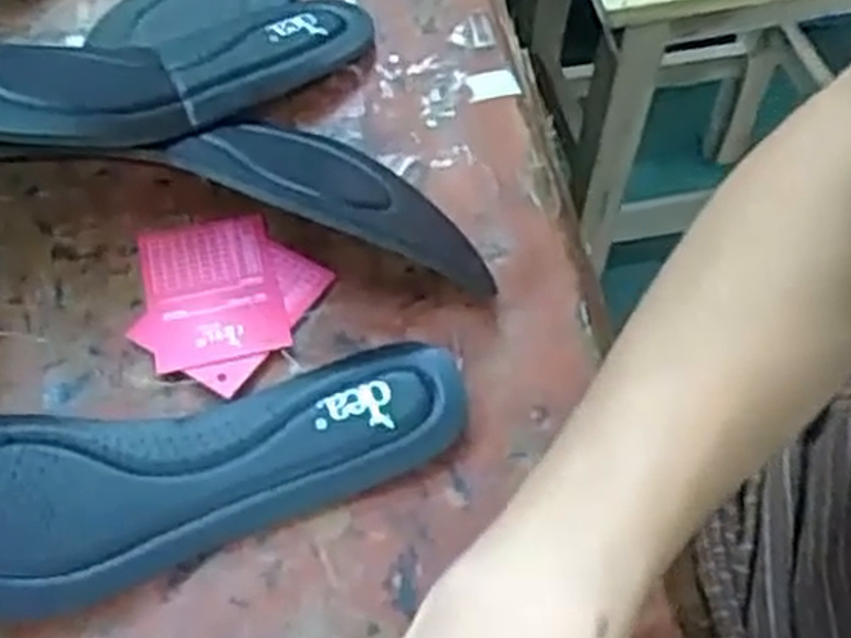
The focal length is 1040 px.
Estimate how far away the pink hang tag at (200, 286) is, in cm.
43.8
